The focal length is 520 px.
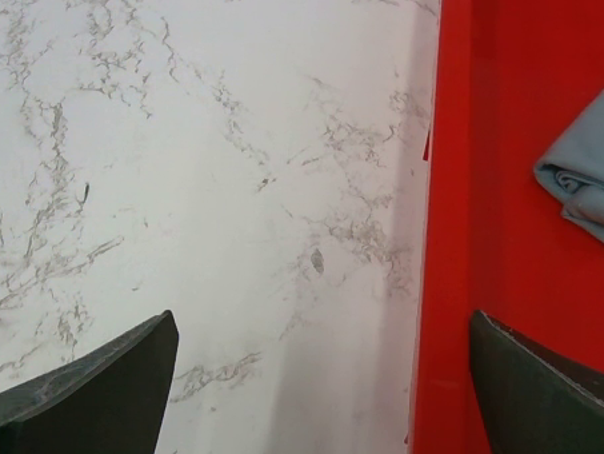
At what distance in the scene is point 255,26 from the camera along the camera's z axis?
35.9 cm

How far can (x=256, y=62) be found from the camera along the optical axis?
0.336 m

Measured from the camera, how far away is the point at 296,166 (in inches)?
11.16

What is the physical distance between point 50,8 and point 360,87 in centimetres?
22.4

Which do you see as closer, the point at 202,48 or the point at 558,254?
the point at 558,254

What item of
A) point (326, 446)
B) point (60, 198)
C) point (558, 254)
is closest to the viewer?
point (326, 446)

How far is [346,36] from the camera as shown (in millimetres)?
351

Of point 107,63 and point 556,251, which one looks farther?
point 107,63

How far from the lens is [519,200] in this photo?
0.867 feet

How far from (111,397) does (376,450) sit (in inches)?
4.91

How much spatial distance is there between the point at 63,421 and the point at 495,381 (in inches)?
3.72

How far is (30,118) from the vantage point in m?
0.308

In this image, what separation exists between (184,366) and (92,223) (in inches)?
3.65

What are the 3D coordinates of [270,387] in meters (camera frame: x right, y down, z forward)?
(-0.013, 0.066, 0.212)

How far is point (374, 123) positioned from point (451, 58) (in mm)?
99

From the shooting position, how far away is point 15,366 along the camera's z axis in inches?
8.66

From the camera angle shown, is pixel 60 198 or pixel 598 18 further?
pixel 598 18

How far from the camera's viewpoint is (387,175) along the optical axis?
0.915ft

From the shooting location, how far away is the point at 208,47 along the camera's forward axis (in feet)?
1.133

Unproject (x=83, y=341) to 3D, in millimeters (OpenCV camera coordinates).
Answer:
(-94, 49, 226)

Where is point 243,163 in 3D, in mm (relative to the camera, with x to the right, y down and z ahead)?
(-31, -34, 285)

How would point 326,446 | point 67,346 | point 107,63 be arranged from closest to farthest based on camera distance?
1. point 326,446
2. point 67,346
3. point 107,63

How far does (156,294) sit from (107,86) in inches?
5.98
